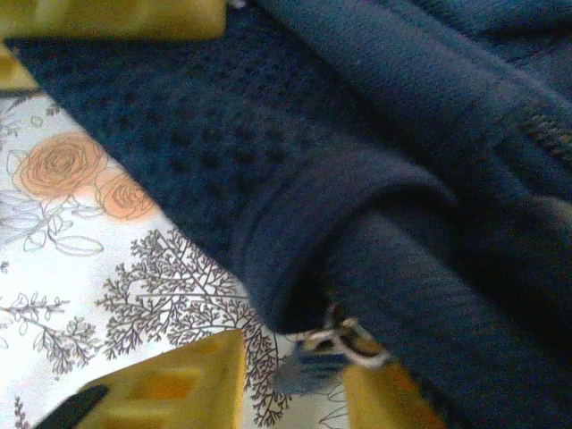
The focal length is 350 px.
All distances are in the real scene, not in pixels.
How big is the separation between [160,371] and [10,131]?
0.17 metres

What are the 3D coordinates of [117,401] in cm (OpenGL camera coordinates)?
(-2.9, -3.2, -5.9)

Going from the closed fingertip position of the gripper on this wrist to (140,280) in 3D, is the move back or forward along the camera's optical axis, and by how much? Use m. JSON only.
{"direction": "forward", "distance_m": 0.040}

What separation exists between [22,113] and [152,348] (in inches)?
5.89

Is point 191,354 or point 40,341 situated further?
point 40,341

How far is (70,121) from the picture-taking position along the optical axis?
0.18 m

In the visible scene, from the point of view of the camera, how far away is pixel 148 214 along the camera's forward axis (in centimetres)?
14.9

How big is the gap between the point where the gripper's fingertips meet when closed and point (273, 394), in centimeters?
3.1

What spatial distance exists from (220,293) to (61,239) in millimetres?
72

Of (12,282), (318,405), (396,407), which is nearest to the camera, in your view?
(396,407)

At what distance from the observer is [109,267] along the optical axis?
136 mm

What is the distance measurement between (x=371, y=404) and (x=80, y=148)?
17.2cm

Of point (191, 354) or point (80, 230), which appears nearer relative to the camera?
point (191, 354)

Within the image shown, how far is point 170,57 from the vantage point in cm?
7.0

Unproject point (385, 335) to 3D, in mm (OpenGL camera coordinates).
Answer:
(14, -18, -51)

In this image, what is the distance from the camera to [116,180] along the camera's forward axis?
0.520 ft

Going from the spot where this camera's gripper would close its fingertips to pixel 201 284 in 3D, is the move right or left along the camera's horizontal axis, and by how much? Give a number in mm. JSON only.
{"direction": "left", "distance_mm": 34}

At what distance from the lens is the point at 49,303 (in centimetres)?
12.9

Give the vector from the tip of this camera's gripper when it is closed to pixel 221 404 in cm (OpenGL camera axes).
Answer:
(-1.3, 0.3, 3.5)

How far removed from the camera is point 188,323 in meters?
0.12

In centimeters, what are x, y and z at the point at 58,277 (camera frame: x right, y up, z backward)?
(-8.9, -2.5, -13.4)

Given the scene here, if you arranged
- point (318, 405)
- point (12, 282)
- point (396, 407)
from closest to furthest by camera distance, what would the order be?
point (396, 407), point (318, 405), point (12, 282)

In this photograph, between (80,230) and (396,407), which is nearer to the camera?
(396,407)

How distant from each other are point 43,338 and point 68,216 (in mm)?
51

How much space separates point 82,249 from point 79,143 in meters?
0.06

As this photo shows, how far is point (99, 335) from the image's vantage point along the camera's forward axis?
12.2cm

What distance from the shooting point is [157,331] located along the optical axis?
12.3 cm
